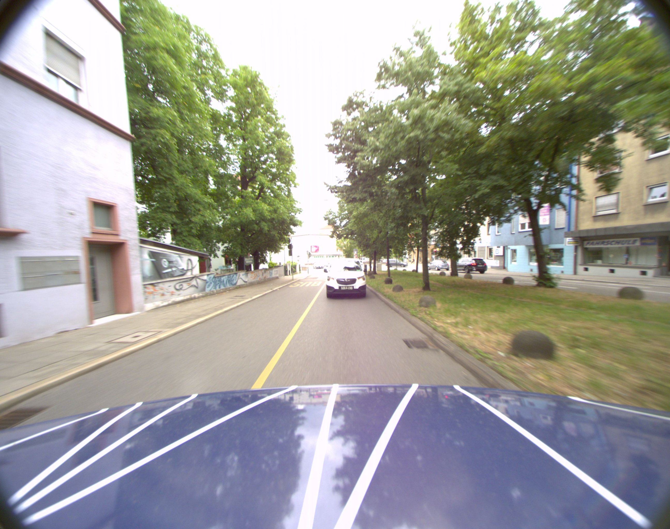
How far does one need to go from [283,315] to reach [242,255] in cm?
1069

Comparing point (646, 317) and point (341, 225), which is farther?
point (341, 225)

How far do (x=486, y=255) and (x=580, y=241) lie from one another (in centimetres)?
1450

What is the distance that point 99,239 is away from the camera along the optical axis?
6478 mm

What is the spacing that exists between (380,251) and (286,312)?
17722mm

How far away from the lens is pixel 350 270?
11294 millimetres

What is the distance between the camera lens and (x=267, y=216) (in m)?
15.8

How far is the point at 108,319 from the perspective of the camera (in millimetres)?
7041

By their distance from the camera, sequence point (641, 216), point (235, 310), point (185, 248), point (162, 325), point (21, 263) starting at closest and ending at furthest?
point (21, 263)
point (162, 325)
point (235, 310)
point (185, 248)
point (641, 216)

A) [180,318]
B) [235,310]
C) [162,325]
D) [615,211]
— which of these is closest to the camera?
[162,325]

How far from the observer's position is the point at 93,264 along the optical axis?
22.0 ft

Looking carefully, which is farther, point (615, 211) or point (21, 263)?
point (615, 211)

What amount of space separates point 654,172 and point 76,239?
26568 mm

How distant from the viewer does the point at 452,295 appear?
27.5 feet

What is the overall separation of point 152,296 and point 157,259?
149 cm

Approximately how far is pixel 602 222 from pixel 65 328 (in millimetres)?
27660

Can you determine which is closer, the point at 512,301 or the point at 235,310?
the point at 512,301

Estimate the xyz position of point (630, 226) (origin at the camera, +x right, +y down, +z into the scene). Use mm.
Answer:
(17790, -2450, 14248)

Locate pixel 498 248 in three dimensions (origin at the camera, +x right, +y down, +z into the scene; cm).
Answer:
(2062, -231, 2987)

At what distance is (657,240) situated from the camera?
13.7 metres

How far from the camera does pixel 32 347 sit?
4939 mm

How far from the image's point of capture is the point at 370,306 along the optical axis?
26.2ft

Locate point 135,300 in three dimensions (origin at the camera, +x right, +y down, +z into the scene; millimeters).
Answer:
(-6450, 1063, 7565)
